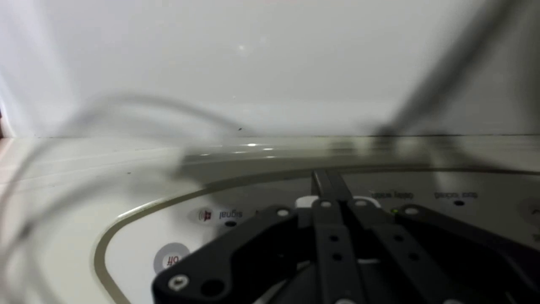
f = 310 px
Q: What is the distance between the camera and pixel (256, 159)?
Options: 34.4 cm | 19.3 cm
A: 19.3 cm
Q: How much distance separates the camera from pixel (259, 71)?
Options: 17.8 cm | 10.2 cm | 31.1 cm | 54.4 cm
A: 17.8 cm
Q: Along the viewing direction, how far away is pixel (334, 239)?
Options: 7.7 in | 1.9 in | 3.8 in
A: 3.8 in
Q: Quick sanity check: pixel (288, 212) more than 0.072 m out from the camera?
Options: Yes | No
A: Yes
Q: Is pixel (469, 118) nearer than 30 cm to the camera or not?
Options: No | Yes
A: Yes
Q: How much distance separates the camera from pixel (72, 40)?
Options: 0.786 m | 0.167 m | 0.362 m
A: 0.167 m
